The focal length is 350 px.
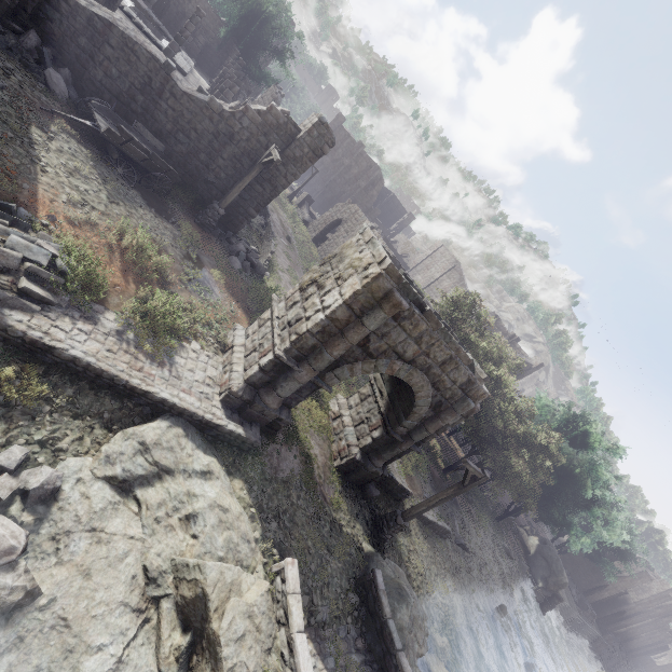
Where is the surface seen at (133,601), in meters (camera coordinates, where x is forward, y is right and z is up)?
(6.22, -3.61, -4.73)

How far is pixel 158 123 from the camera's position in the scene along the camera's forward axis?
46.7ft

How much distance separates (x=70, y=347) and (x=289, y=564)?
676 cm

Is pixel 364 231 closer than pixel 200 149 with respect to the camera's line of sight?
Yes

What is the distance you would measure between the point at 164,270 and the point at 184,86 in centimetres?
870

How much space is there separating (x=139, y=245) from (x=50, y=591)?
8.18m

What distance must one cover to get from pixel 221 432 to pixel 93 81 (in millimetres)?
14008

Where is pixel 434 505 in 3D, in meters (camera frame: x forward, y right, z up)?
(12.66, 3.60, -6.19)

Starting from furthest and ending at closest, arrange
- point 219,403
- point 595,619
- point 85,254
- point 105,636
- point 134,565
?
1. point 595,619
2. point 219,403
3. point 85,254
4. point 134,565
5. point 105,636

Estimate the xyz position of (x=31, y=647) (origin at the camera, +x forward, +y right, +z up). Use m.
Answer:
(5.20, -4.52, -4.64)

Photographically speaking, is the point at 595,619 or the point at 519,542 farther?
the point at 595,619

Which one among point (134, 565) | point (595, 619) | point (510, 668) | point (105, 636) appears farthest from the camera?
point (595, 619)

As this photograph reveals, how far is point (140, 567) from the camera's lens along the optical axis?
656 cm

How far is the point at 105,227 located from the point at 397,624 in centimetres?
1407

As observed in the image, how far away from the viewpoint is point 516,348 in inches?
1878

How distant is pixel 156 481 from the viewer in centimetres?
760

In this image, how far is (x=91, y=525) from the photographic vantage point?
6.26 m

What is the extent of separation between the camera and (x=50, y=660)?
526 cm

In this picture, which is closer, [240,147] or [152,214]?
[152,214]

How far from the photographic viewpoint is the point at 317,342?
9450mm

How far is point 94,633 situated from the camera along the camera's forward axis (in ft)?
18.5

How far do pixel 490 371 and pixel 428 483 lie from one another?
834 cm

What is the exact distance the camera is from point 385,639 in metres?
9.42
